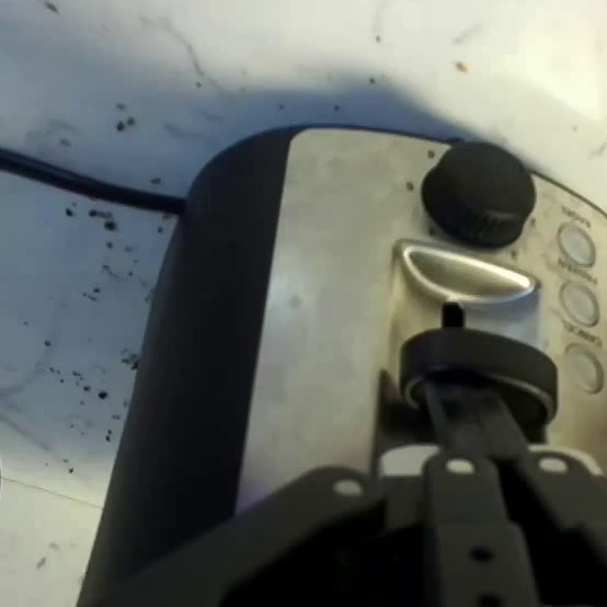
Treating the image as a 2D array with row 0 at the bottom, is the black knob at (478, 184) in a lower-numbered row than the silver lip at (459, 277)?
no
If only the left half of the picture were blacked out, would the black knob be mostly blacked out too?
no
Say the silver lip is blown leftward. Does it drift toward the middle or the edge of the image?
the middle
